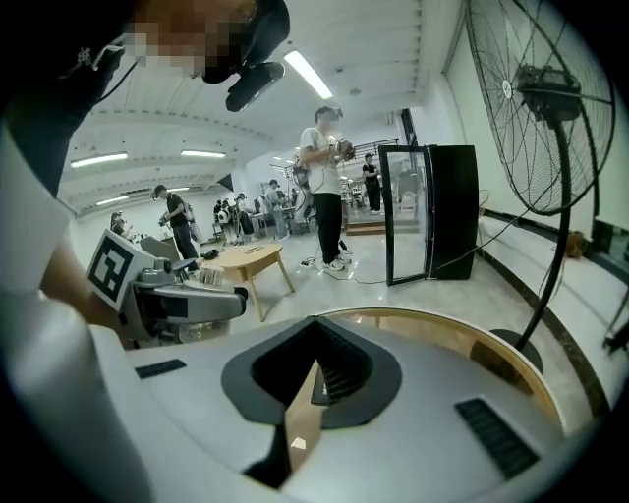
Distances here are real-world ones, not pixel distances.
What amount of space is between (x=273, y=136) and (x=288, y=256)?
3.549 meters

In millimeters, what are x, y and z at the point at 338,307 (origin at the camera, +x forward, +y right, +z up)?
(1043, 153, -455)

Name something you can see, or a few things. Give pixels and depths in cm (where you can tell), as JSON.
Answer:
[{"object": "wooden table", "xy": [246, 257], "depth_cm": 102.2}, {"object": "standing fan", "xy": [536, 98]}, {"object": "black cabinet", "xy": [442, 212], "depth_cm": 89.0}]

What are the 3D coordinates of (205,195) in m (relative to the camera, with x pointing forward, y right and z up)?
(4.552, -4.132, 1.835)

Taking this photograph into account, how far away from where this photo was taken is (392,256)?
1.039 meters

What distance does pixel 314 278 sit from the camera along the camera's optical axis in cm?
153.0

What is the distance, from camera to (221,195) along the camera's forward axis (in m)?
4.823

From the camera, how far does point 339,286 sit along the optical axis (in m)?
1.309

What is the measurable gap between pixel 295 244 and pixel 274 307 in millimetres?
2058

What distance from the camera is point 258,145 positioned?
3595mm

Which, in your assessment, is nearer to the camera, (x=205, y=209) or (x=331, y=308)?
(x=331, y=308)

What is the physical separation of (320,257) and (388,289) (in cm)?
111.6

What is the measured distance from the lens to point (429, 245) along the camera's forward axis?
1.012 m

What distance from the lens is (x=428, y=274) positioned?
1.088 m

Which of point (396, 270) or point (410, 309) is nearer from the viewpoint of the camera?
point (410, 309)

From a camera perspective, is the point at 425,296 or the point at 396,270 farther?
the point at 396,270

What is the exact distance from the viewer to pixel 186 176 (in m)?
3.918

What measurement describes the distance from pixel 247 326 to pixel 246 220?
3.495m
